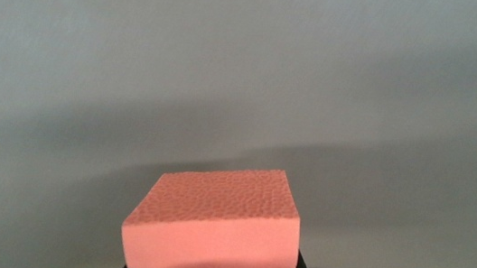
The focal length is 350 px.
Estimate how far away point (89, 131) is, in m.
0.240
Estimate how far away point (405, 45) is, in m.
0.227
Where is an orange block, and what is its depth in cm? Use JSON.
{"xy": [211, 236], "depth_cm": 11.8}
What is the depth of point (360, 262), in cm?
25.8
